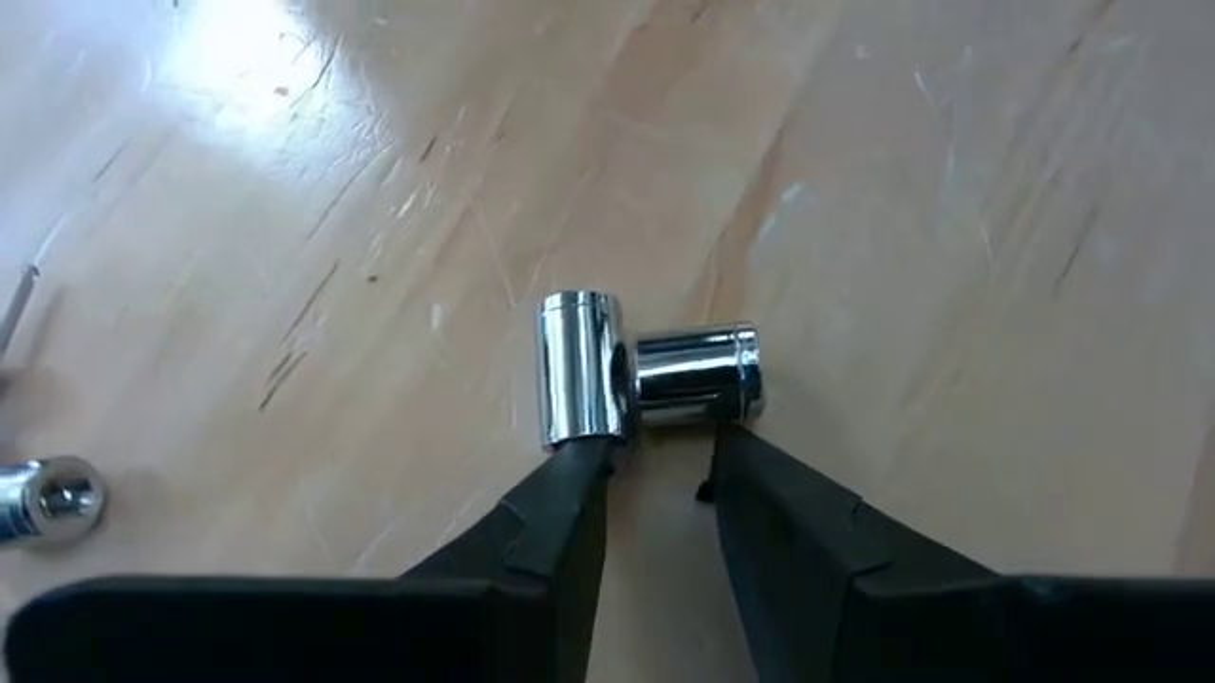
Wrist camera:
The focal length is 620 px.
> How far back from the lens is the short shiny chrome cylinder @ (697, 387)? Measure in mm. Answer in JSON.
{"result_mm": 98}
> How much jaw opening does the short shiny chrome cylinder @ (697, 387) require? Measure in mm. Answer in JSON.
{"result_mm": 20}
